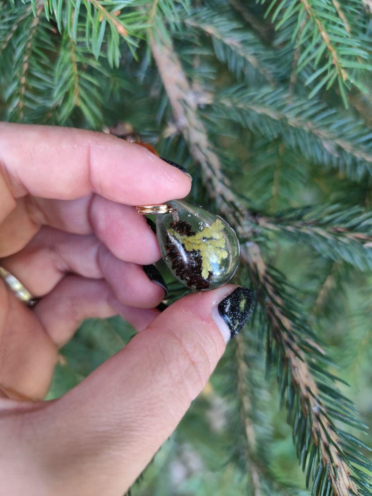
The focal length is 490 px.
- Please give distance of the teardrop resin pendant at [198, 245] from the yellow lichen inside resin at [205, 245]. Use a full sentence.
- The teardrop resin pendant at [198, 245] and the yellow lichen inside resin at [205, 245] sit about 0.002 meters from each other.
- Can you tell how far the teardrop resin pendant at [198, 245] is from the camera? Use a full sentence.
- Along the camera's viewing axis, the teardrop resin pendant at [198, 245] is 0.118 meters out.
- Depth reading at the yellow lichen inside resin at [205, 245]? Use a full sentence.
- The estimated depth of the yellow lichen inside resin at [205, 245] from the camera is 0.118 meters.
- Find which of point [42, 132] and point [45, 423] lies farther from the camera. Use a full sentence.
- Out of point [42, 132] and point [45, 423], the one further from the camera is point [42, 132].
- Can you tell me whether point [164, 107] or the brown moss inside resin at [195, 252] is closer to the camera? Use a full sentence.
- Comparing point [164, 107] with the brown moss inside resin at [195, 252], the nearer to the camera is the brown moss inside resin at [195, 252].
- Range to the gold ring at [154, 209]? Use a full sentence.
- The camera depth at the gold ring at [154, 209] is 0.125 meters.
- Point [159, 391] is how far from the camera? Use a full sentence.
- The depth of point [159, 391] is 0.105 meters.
